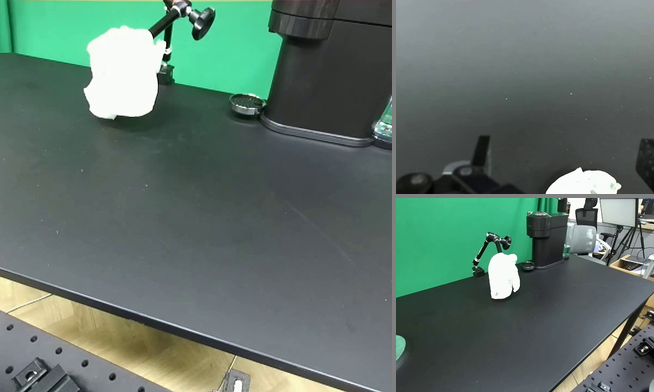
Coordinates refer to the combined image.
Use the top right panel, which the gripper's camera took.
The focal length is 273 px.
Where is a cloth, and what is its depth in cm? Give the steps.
Pixel: (581, 190)
Opposite edges: (547, 189), (621, 186)
Apparent size = sqrt((621 - 547)^2 + (189 - 186)^2) = 74 px
Actual size ≈ 14.3 cm
Depth = focal length * actual size / apparent size = 273 * 14.3 / 74 = 52.8 cm
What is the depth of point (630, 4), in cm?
46.0
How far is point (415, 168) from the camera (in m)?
0.566
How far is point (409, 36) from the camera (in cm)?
48.1
